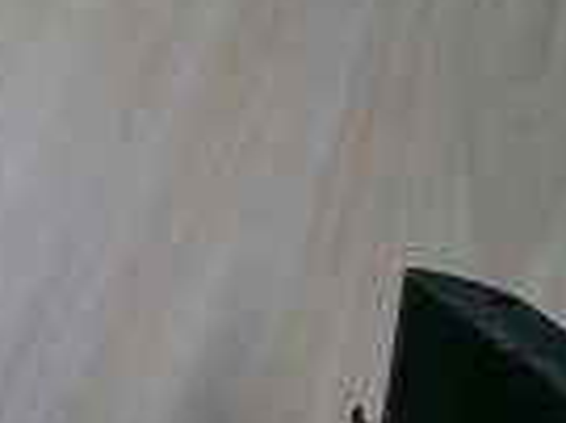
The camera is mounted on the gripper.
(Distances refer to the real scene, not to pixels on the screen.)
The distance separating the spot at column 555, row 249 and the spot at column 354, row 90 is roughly 5.3cm.
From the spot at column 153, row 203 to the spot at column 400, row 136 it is 5.5cm.
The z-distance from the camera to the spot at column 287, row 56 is 21.5cm.
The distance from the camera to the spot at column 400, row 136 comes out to 20.6cm.
